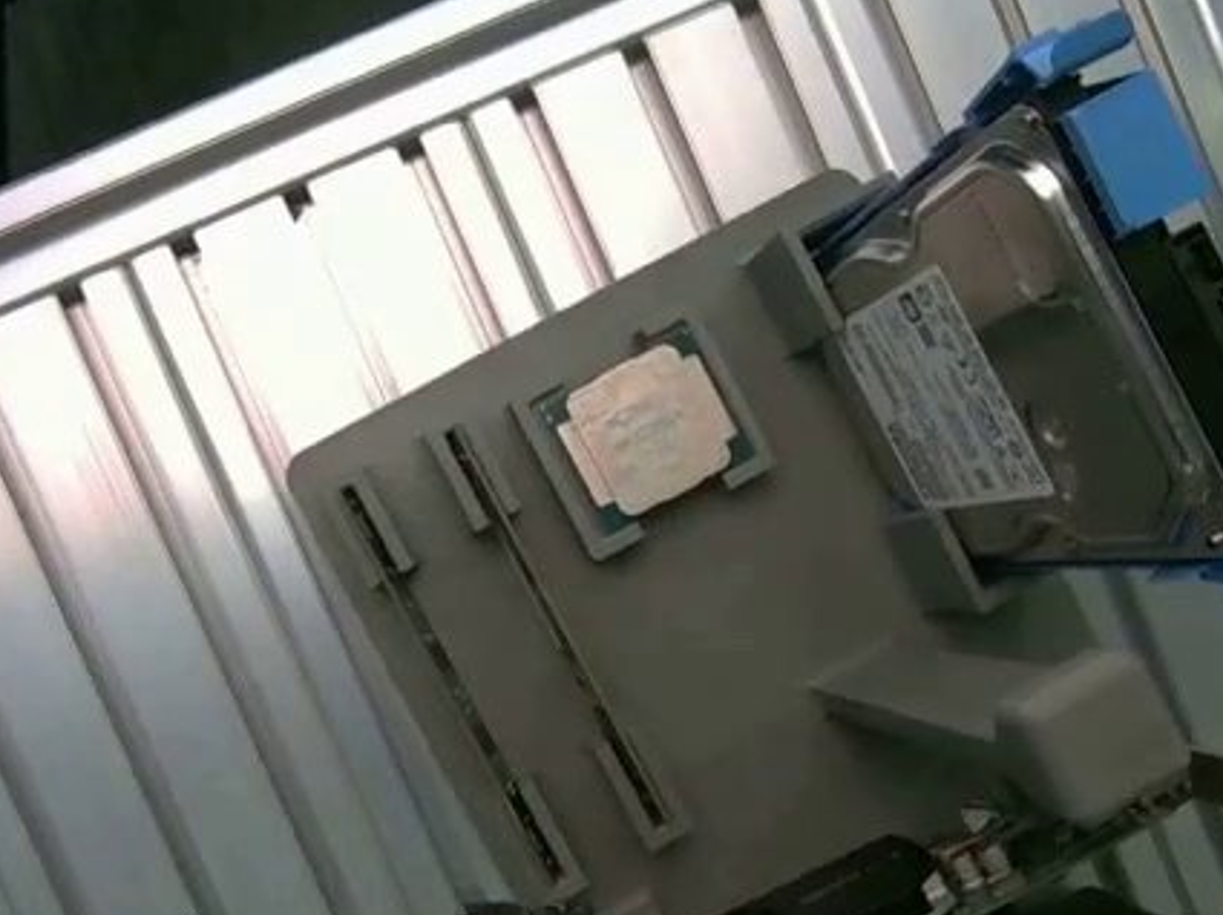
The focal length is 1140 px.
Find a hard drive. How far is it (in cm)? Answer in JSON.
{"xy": [1063, 389], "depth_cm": 24.4}
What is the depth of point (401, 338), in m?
0.370
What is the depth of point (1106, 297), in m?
0.219
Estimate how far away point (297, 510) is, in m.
0.370
